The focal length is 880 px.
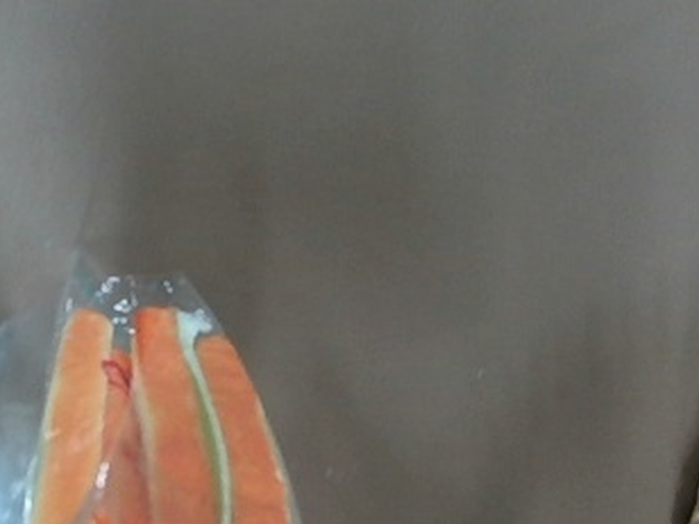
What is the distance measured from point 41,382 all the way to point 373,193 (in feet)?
0.522

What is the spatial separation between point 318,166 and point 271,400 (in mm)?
99

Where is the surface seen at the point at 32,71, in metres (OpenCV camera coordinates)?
(-0.122, -0.074, 0.331)

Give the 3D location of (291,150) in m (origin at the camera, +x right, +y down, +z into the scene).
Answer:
(-0.024, -0.045, 0.361)

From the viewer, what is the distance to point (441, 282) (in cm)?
38.3

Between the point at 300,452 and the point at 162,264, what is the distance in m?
0.101

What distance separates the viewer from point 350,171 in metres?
0.368

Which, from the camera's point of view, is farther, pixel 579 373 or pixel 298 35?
pixel 579 373

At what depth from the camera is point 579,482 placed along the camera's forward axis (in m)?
0.409

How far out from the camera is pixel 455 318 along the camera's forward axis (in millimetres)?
386

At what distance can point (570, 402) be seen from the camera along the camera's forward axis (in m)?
0.404

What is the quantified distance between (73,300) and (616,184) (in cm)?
23.5

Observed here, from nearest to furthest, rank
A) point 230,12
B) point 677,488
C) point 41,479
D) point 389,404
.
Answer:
point 41,479, point 230,12, point 389,404, point 677,488

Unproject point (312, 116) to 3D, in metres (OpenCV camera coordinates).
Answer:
(-0.016, -0.058, 0.362)

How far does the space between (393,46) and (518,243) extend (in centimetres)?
9.9

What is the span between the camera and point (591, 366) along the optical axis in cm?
40.4

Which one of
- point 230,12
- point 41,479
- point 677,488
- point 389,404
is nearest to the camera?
point 41,479

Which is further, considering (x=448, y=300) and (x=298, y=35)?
(x=448, y=300)

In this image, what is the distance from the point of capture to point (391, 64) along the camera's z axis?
1.209 feet

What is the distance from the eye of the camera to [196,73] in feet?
1.142

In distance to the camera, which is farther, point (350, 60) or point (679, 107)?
point (679, 107)

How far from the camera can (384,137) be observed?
0.371m

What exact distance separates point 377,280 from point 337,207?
3.5 cm
